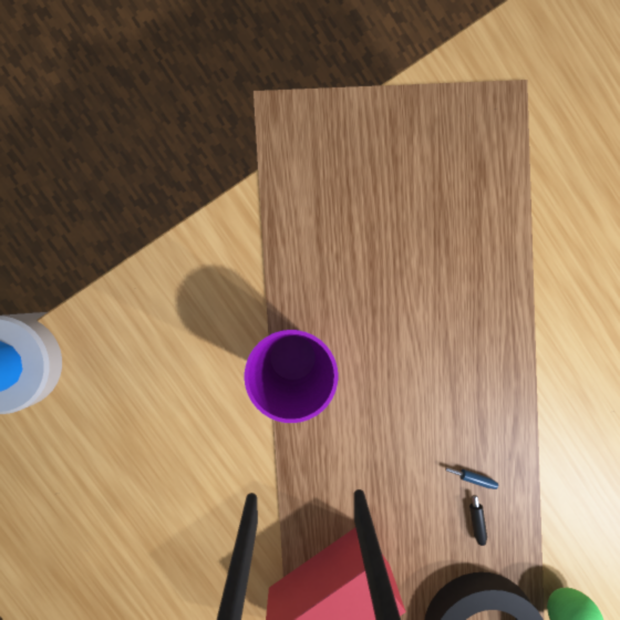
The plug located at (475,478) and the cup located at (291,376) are 20.5 cm apart.
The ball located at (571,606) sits 36.0 cm from the camera.
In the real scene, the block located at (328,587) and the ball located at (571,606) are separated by 23.4 cm, point to point.
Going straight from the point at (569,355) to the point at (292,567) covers 34.7 cm.
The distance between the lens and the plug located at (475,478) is 37.5 cm.
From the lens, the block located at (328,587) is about 33.2 cm away.
